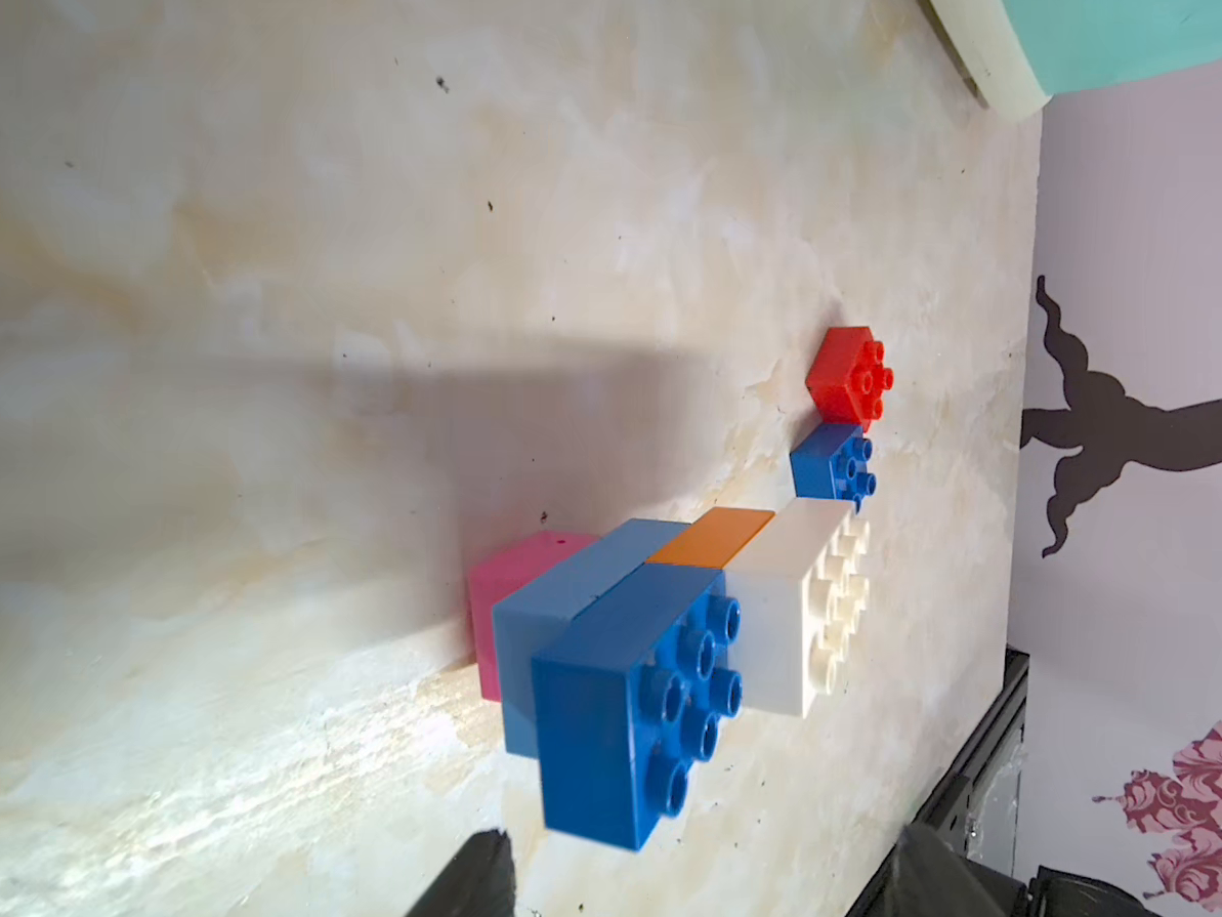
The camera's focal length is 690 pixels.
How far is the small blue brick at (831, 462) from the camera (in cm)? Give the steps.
Real span ≈ 3.3 cm
Opposite edges: (790, 456), (868, 468)
Apparent span = √((868 - 790)² + (468 - 456)²) = 79 px
Distance = focal length × real span / apparent span = 690 × 3.3 / 79 = 28.8 cm
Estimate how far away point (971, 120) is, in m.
0.424
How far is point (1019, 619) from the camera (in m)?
0.706
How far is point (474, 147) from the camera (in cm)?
15.7
